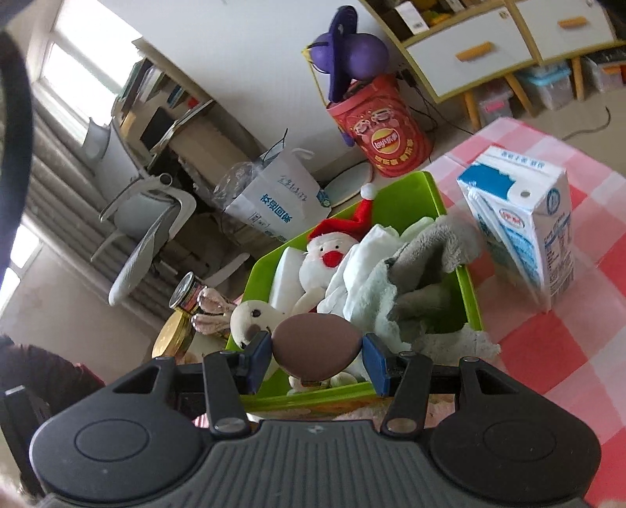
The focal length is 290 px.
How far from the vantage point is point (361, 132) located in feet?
2.99

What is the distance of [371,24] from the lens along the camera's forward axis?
723 mm

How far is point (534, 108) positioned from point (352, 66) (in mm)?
629

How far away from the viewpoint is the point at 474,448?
0.144 ft

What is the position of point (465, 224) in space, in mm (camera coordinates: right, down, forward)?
(98, -31, 172)

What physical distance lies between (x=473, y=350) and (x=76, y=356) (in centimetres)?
180.7

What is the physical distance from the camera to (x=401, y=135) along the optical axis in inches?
34.80

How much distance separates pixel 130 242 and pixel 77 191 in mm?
504

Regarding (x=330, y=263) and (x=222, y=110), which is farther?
(x=222, y=110)

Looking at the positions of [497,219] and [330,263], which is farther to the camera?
[330,263]

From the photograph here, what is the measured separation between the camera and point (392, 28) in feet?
1.96

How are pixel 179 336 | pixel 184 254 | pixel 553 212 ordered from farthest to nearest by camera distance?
pixel 184 254 → pixel 179 336 → pixel 553 212

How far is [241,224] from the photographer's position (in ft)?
4.42

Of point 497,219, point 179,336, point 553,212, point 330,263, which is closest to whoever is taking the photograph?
point 553,212

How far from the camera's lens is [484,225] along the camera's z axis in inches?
6.81

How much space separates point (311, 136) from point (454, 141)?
0.63 metres

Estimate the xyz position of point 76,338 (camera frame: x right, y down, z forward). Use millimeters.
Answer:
(-1337, 375, 1191)

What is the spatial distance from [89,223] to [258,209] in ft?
3.47

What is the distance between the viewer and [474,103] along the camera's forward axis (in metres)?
0.71

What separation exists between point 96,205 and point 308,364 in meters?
1.79

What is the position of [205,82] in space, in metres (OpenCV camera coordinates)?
(-0.498, -0.863, 1.054)

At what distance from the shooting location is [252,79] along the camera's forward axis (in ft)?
3.37

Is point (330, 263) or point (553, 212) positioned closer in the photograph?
point (553, 212)
